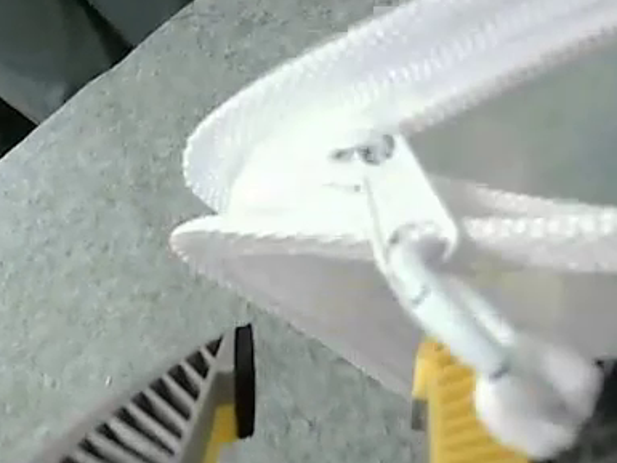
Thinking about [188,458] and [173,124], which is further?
[173,124]

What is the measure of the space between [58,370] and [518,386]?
355mm

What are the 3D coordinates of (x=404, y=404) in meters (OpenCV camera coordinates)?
(0.039, 0.070, 0.298)

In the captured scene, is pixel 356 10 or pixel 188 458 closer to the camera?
pixel 188 458

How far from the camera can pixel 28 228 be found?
48.0cm

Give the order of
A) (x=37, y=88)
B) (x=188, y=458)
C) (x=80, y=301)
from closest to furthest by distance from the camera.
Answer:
(x=188, y=458) → (x=80, y=301) → (x=37, y=88)

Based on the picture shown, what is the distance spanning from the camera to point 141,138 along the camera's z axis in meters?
0.467

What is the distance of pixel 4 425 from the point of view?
40.2 centimetres

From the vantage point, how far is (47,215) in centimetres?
47.7

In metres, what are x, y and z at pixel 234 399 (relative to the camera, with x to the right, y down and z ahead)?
(-0.012, 0.027, 0.117)

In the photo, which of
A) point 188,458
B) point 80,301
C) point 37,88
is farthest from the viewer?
point 37,88

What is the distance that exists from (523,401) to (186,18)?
458 millimetres

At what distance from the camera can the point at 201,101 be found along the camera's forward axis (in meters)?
0.454

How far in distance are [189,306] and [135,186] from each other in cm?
10.6

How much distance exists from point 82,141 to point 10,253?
90 mm

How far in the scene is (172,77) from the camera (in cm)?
48.1

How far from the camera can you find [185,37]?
495mm

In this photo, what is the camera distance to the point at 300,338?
33.6 centimetres

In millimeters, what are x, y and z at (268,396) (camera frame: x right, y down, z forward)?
(-18, 75, 330)

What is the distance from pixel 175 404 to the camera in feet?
0.357

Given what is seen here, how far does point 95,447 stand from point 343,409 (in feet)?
0.729

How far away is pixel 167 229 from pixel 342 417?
16.3 centimetres

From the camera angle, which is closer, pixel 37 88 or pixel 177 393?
pixel 177 393
